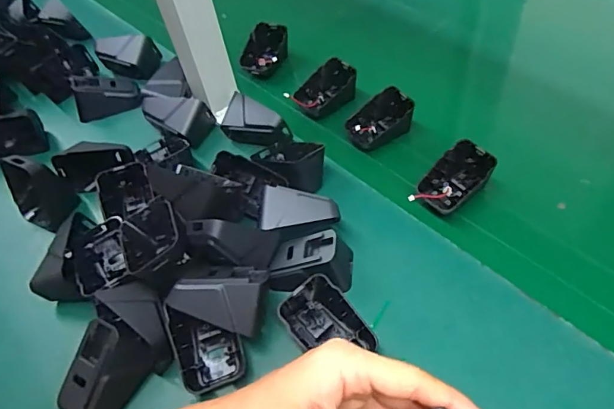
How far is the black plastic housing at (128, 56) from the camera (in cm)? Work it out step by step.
Opposite edges: (96, 55), (162, 55)
Physical size: about 8.2 cm
Apparent size = 162 - 96 = 66 px
Focal length: about 470 px
Distance from the camera = focal length * physical size / apparent size = 470 * 8.2 / 66 = 58.4 cm
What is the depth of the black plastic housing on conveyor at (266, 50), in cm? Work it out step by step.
Opposite edges: (263, 21), (263, 80)
Physical size: about 7.6 cm
Apparent size = 80 - 21 = 59 px
Distance from the camera = focal length * physical size / apparent size = 470 * 7.6 / 59 = 60.5 cm
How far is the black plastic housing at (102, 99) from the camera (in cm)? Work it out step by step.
Opposite edges: (73, 97), (142, 97)
Physical size: about 7.9 cm
Apparent size = 142 - 73 = 69 px
Distance from the camera = focal length * physical size / apparent size = 470 * 7.9 / 69 = 53.8 cm
